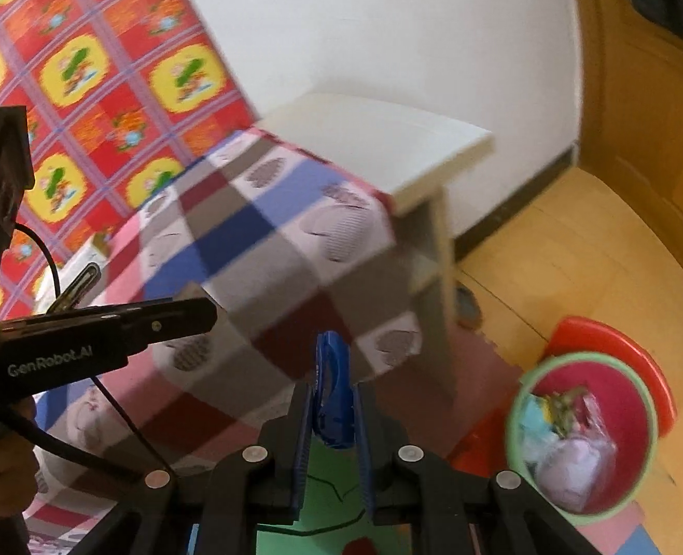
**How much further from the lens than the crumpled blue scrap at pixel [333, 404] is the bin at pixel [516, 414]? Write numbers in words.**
two hundred fifteen millimetres

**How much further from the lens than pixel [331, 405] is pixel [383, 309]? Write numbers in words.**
one hundred eighty-three millimetres

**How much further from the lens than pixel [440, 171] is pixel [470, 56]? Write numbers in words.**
three hundred ninety millimetres

